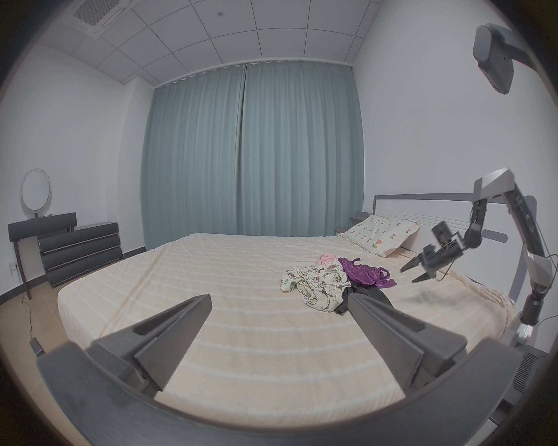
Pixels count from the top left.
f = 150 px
What's the z-distance of the surface at (386, 177) from the camera? (Unit: feet)
4.2 ft, roughly.
What's the distance from my viewpoint to the surface at (215, 185)? (Unit: feet)
It's roughly 6.1 ft from the lens.
closer to camera: the surface at (230, 282) or the surface at (293, 213)?
Going with the surface at (230, 282).
